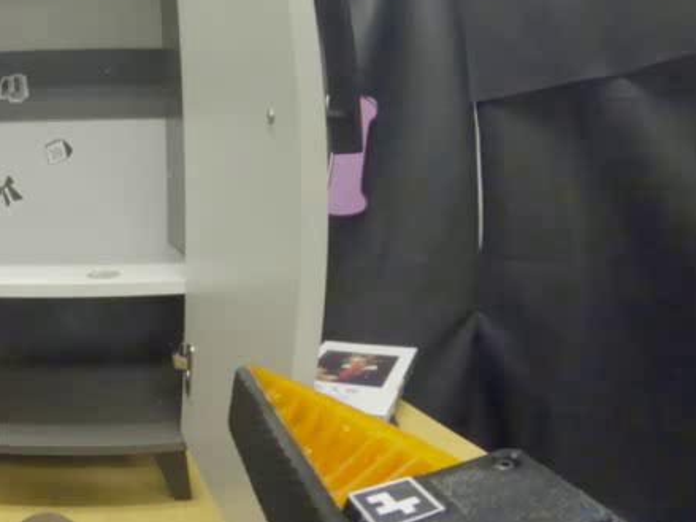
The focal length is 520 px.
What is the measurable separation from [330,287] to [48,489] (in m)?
0.757

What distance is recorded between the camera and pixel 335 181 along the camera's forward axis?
1.074m

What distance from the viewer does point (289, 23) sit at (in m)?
0.225

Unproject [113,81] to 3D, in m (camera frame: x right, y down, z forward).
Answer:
(-0.320, -0.290, 0.619)

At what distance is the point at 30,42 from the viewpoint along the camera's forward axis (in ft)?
1.799

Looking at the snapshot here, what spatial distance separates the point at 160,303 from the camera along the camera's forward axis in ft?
2.213

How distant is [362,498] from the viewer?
0.293ft

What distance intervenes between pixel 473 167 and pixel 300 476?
117.7 centimetres

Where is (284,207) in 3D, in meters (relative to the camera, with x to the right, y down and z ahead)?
(-0.032, -0.030, 0.253)

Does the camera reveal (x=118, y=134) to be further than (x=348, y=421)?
Yes

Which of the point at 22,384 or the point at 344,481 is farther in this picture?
the point at 22,384

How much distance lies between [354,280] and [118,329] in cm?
59.9

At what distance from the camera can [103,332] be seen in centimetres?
64.6

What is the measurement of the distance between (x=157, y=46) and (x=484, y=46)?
792mm

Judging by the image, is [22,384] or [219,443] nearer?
[219,443]

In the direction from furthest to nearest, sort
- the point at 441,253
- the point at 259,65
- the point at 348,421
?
the point at 441,253, the point at 259,65, the point at 348,421

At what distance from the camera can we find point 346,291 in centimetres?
114.9

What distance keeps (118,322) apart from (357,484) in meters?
0.638

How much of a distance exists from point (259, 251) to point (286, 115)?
0.090 meters

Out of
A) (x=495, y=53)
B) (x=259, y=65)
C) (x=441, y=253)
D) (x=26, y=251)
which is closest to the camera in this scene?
(x=259, y=65)

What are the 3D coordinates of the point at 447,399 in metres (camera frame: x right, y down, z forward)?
(0.309, 0.418, 1.343)

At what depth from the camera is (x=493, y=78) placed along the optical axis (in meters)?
1.093

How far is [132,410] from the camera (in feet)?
1.668
